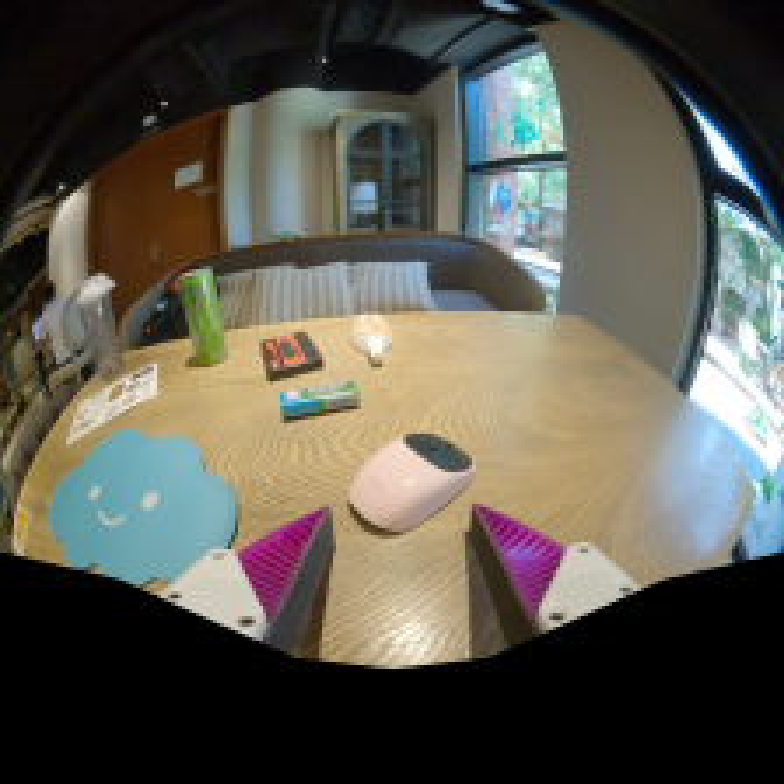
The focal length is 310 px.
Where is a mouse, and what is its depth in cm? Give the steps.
Location: (411, 477)
Edge pixels: (381, 453), (438, 510)
Apparent size = sqrt((438 - 381)^2 + (510 - 453)^2) = 81 px
Physical size ≈ 5.9 cm
Depth = focal length * physical size / apparent size = 310 * 5.9 / 81 = 22.6 cm
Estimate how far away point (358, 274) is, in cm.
126.1
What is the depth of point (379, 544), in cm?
19.4
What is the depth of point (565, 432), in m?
0.287
